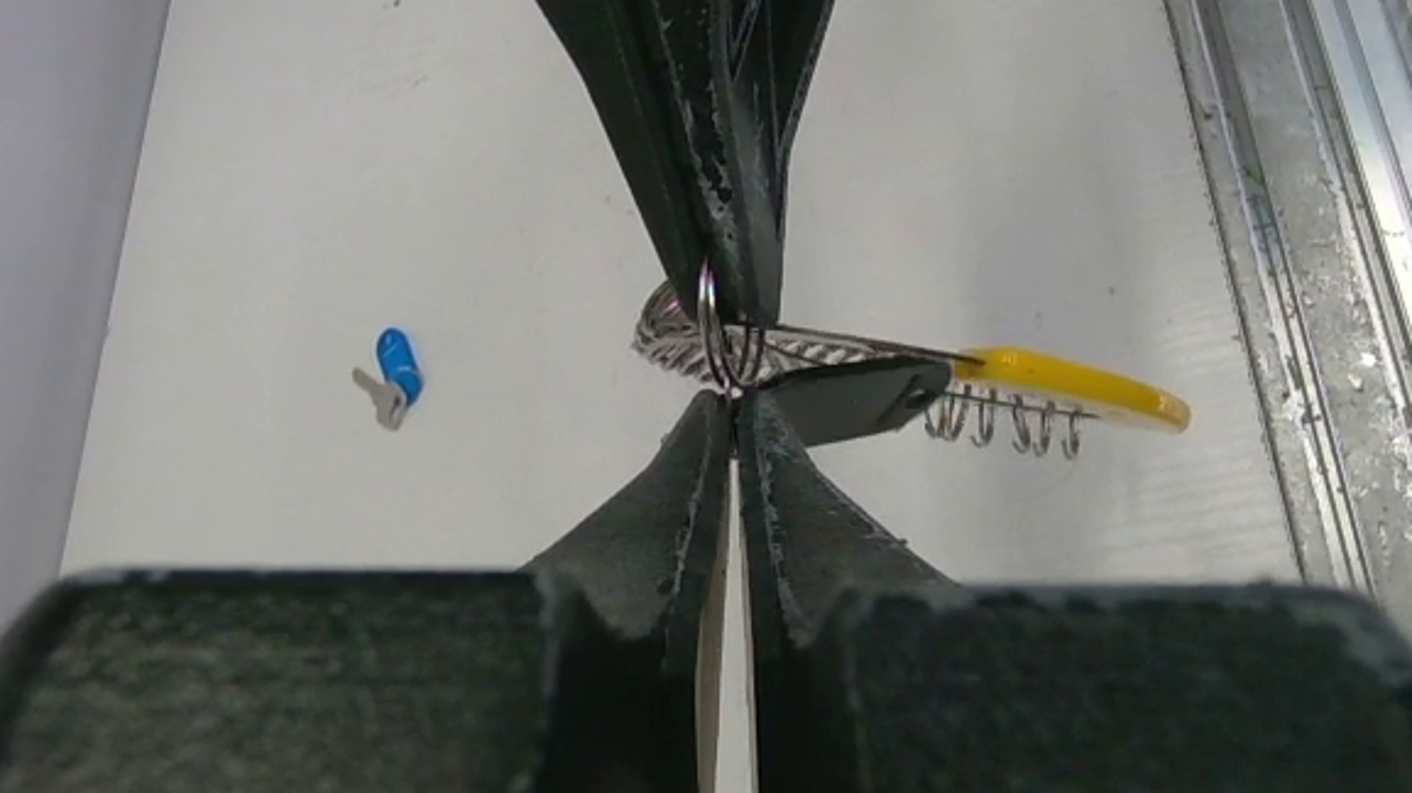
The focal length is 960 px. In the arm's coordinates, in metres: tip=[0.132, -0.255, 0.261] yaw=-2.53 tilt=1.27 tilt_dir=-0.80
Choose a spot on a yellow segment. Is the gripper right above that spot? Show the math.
Yellow segment: pixel (1077, 385)
Spot straight below the gripper: (1047, 552)
Offset right in the image: about 0.046 m
Offset up in the image: about 0.005 m
Image right, in the arm's axes = (cos(yaw), sin(yaw)) = (cos(-2.53), sin(-2.53)) = (-0.819, -0.574)
Image up, in the arm's axes = (-sin(yaw), cos(yaw)) = (0.574, -0.819)
Move = offset right * image right + offset up * image up = 0.046 * (-0.819, -0.574) + 0.005 * (0.574, -0.819) = (-0.035, -0.030) m
Target = tip + move = (0.132, -0.255) + (-0.035, -0.030) = (0.097, -0.285) m
Length of the move = sqrt((-0.035)^2 + (-0.030)^2) = 0.046 m
Lined up (within 0.02 m)? 0.046 >= 0.02, so no
